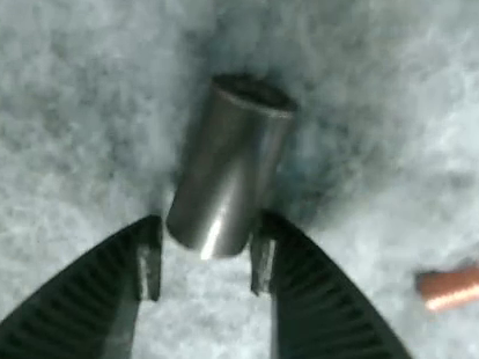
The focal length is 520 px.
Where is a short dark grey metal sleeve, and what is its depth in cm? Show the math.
Pixel: (230, 167)
Opposite edges: (198, 252), (258, 80)
Span in the image = √((258 - 198)² + (252 - 80)²) = 182 px
True span ≈ 3.7 cm
Distance = focal length · true span / span in the image = 520 · 3.7 / 182 = 10.6 cm
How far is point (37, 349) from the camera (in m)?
0.084
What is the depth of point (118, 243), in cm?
10.9
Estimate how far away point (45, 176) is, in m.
0.110
